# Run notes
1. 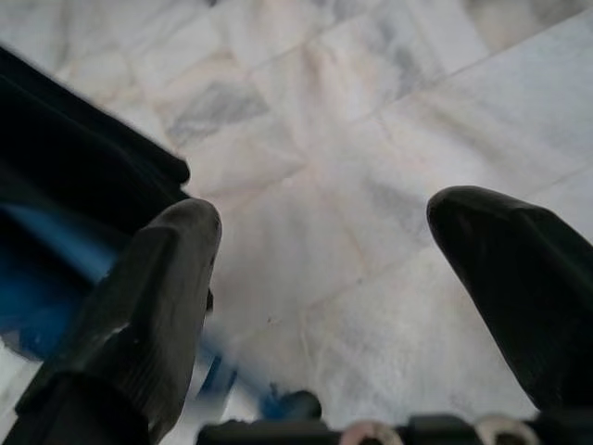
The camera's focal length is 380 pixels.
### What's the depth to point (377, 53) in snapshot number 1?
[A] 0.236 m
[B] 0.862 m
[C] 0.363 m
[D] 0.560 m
[B] 0.862 m

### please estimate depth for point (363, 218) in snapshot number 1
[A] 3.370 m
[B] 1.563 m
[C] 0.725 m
[C] 0.725 m

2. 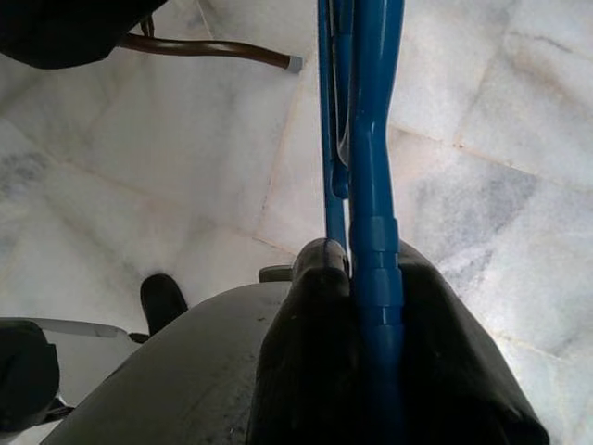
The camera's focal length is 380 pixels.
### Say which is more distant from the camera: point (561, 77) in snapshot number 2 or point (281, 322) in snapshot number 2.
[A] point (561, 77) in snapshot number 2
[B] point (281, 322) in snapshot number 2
[A] point (561, 77) in snapshot number 2

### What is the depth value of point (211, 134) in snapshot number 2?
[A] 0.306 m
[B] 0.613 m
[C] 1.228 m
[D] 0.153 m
[B] 0.613 m

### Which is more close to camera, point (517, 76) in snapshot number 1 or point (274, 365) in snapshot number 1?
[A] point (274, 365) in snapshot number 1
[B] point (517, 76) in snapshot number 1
[A] point (274, 365) in snapshot number 1

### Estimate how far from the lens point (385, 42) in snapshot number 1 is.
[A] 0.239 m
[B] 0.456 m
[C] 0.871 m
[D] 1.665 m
[C] 0.871 m

